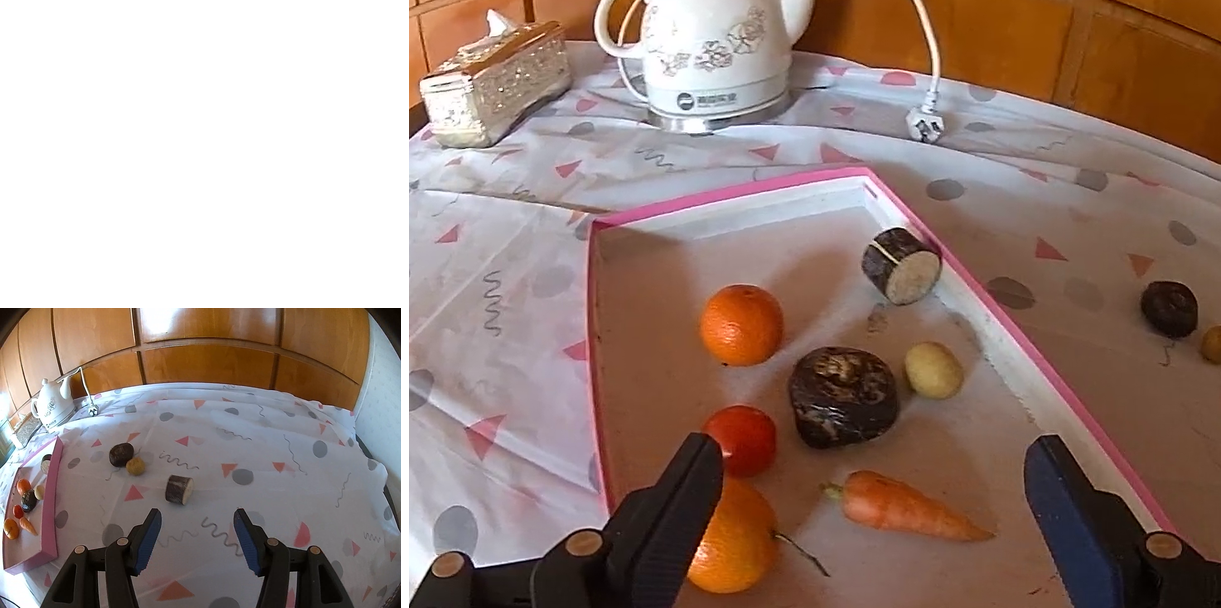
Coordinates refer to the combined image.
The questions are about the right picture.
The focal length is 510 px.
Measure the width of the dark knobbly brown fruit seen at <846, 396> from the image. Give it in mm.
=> Approx. 45 mm
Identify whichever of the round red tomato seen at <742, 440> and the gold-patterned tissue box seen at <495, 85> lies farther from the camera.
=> The gold-patterned tissue box
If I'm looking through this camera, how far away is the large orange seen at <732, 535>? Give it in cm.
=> Approx. 14.1 cm
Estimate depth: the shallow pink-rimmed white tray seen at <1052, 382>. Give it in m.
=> Approx. 0.210 m
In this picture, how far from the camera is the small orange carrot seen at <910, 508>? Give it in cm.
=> Approx. 17.3 cm
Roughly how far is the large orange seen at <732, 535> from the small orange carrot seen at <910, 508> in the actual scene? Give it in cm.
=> Approx. 6.5 cm
